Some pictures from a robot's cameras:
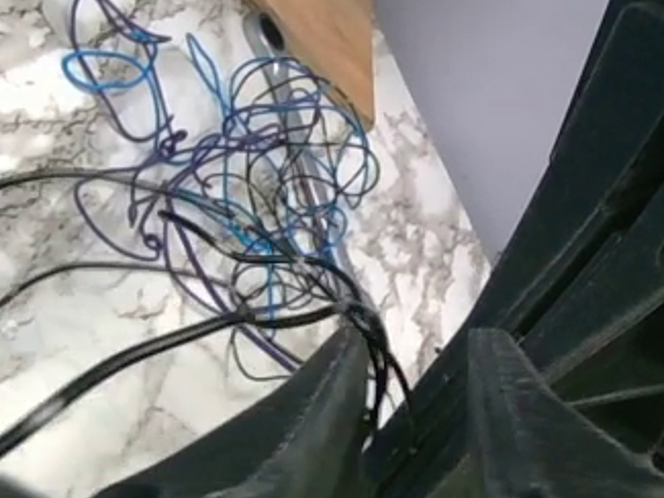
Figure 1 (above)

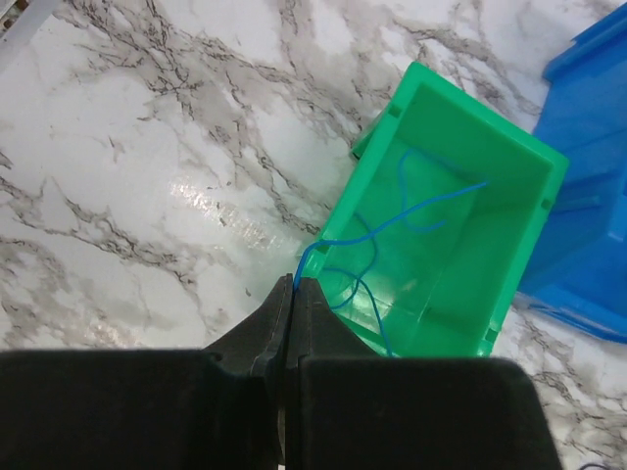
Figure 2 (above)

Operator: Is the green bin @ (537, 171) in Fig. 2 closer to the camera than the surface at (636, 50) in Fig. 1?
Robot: No.
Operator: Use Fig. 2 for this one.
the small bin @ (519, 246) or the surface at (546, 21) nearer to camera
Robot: The small bin @ (519, 246).
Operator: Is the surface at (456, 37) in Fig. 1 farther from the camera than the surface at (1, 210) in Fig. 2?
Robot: Yes.
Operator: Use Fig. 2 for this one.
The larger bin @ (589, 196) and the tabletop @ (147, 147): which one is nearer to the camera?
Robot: The larger bin.
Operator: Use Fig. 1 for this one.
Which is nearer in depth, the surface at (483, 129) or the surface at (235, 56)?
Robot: The surface at (235, 56).
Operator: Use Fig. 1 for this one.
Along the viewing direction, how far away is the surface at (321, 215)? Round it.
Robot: About 50cm.
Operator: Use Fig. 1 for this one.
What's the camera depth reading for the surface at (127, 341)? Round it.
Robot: About 33cm.
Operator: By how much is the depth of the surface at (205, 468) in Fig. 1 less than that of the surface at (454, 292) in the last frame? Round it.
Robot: 19cm.
